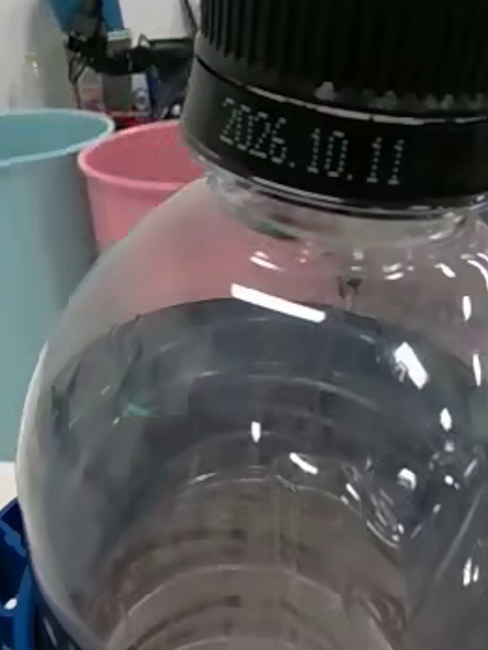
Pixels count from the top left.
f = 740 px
When you look at this picture and think about how far things are from the camera, which would you say is nearer, the spot at pixel (69, 230) or the spot at pixel (28, 79)? Answer in a sentence.
The closer one is the spot at pixel (69, 230).
Under 70 centimeters from the camera, the spot at pixel (47, 174)? (yes/no)
yes
I'm wondering how far the spot at pixel (47, 69) is from the spot at pixel (95, 213). Tell me briefly.
About 182.7 centimeters, straight-line.
Give the depth of the spot at pixel (164, 17) relative to the camera. Tell me briefly.
About 242.6 centimeters from the camera.
